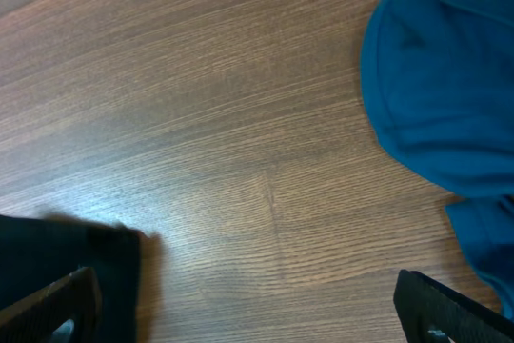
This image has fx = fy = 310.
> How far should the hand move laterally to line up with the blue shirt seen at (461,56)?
The lateral move that lines the hand up with the blue shirt is 15.4 cm right.
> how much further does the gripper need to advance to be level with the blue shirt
Ignoring sideways offset, the blue shirt is ahead of the fingertips along the gripper's axis by 17.3 cm.
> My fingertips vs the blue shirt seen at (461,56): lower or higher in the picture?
The fingertips are lower in the picture.
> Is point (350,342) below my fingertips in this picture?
Yes.
